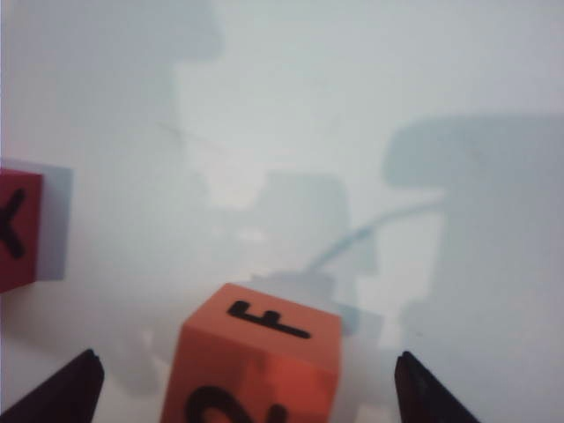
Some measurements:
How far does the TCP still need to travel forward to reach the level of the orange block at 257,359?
1.9 centimetres
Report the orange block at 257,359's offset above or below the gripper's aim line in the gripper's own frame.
2.1 centimetres down
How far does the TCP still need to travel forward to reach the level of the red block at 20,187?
8.7 centimetres
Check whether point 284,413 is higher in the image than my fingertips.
no
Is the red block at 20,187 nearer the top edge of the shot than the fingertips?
yes
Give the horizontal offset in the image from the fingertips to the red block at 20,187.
10.6 centimetres left
